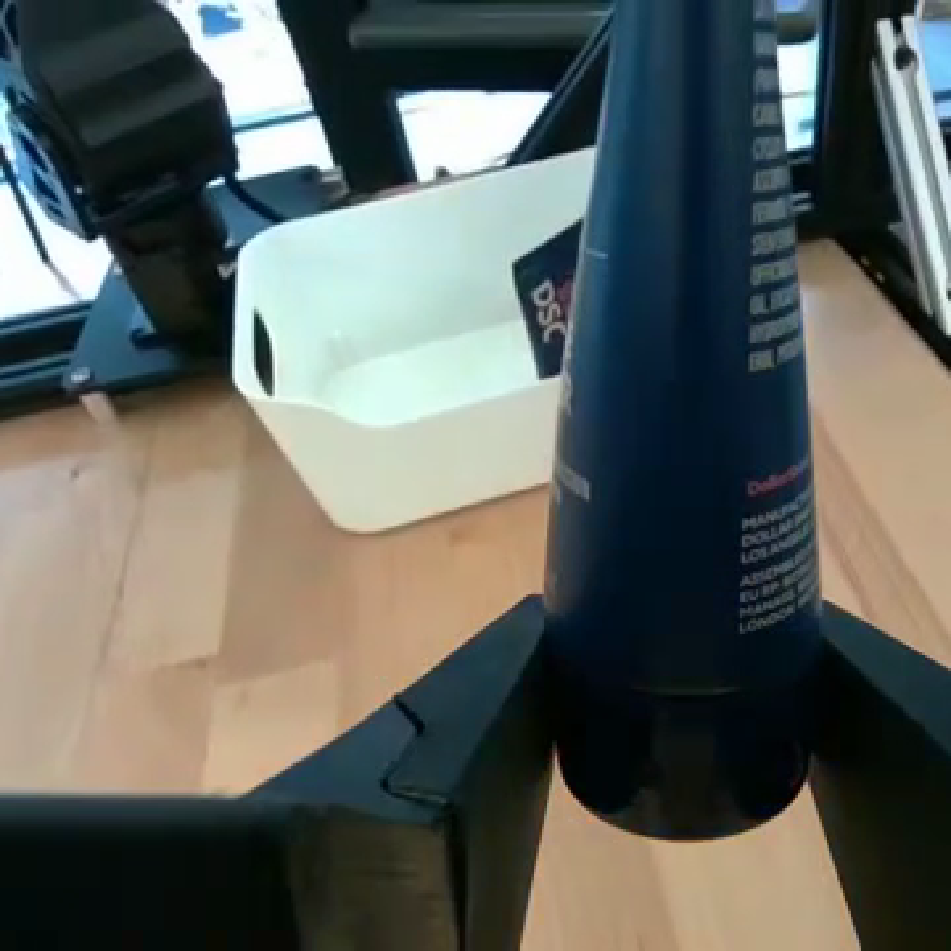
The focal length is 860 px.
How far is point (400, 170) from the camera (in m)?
0.736
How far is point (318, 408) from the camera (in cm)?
30.5
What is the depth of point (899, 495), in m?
0.343
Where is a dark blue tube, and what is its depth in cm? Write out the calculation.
Position in the image: (682, 606)
Opposite edges: (561, 418), (807, 418)
Apparent size = 807 - 561 = 246 px
Real size ≈ 2.3 cm
Distance from the camera = focal length × real size / apparent size = 860 × 2.3 / 246 = 8.0 cm
